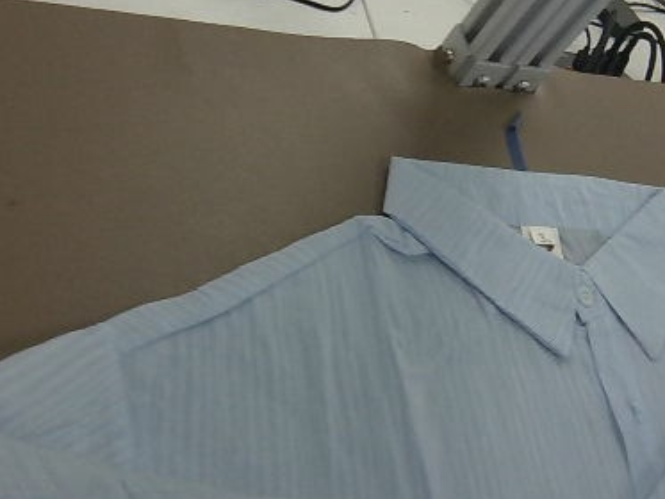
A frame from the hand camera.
Given the spot at pixel column 9, row 50 and the spot at pixel column 459, row 50, return the one closer to the camera. Answer: spot at pixel column 9, row 50
Given the spot at pixel column 635, row 237 and the spot at pixel column 38, row 93, return the one closer to the camera. Answer: spot at pixel column 38, row 93
Given the spot at pixel column 535, row 189 and the spot at pixel column 277, row 268, return the one closer to the camera. Answer: spot at pixel column 277, row 268
